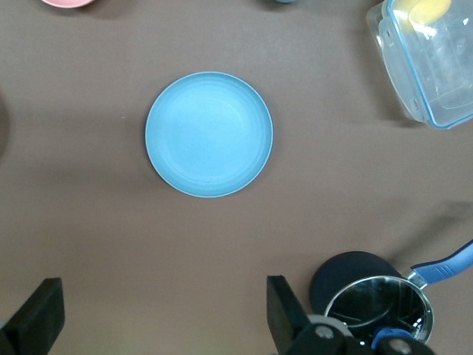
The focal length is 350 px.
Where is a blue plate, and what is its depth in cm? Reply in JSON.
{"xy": [209, 122], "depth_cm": 55.8}
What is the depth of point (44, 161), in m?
0.575
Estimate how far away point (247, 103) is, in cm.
55.0
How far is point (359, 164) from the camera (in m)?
0.571
